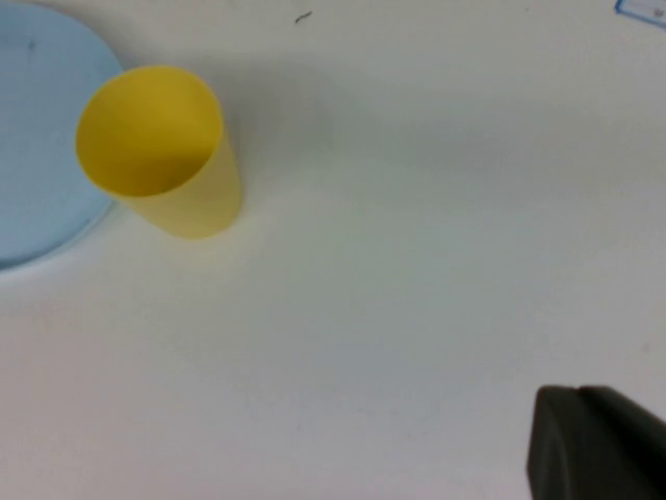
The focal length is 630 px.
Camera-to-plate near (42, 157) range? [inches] 16.5
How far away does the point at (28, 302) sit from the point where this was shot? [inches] 15.4
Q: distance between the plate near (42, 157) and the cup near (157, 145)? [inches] 3.8
